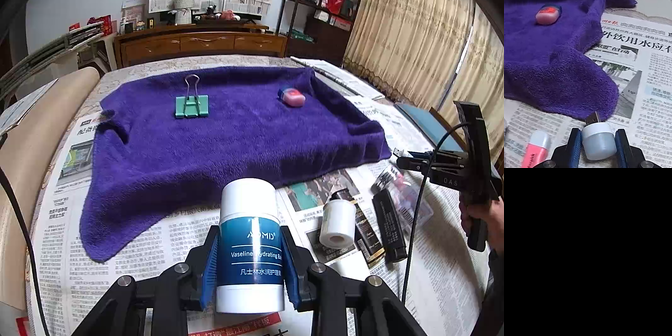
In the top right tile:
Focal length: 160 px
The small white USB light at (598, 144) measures 0.022 m across.
